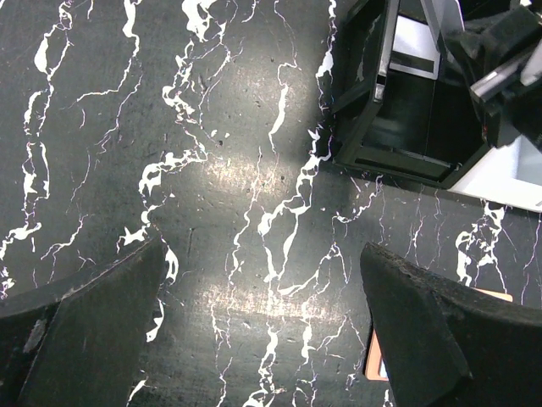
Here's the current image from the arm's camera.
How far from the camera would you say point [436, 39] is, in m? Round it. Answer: That's 0.26 m.
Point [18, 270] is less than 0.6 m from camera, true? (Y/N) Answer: Y
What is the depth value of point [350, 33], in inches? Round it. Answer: It's roughly 13 in from the lens.
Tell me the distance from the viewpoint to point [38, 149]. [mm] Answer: Depth: 259 mm.
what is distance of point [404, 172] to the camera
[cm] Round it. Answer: About 30 cm from the camera.
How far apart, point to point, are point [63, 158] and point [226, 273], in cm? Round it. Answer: About 16 cm apart.
